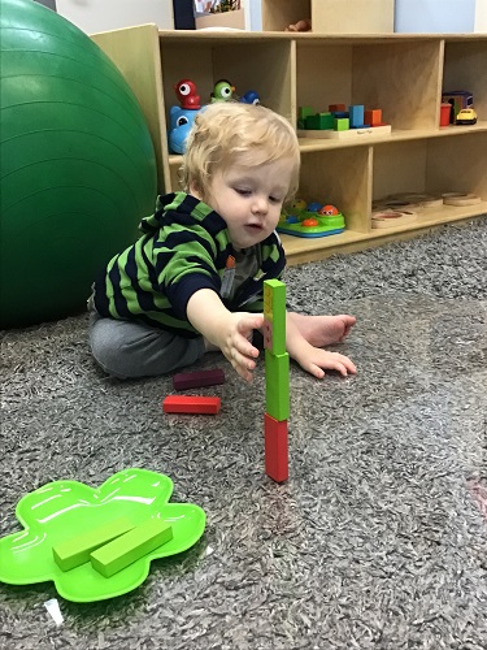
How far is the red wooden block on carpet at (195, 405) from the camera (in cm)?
85.6
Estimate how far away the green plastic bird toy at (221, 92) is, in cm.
155.9
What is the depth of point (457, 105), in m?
2.033
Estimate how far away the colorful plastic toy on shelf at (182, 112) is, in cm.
153.0
